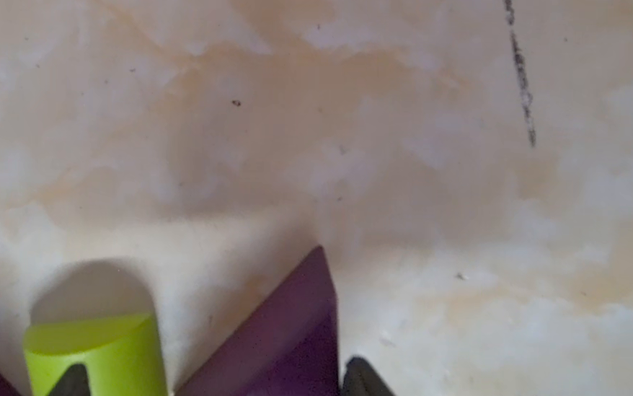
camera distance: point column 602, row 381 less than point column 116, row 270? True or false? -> False
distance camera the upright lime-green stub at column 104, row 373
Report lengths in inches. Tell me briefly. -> Maybe 4.5 inches.
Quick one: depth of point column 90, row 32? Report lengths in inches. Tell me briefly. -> 4.3 inches.
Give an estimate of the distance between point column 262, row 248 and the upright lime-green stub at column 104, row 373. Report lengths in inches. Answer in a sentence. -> It comes to 1.9 inches.
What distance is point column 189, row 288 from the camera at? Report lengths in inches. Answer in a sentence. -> The camera is 5.0 inches from point column 189, row 288.
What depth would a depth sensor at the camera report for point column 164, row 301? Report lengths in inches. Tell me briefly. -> Roughly 5.0 inches.
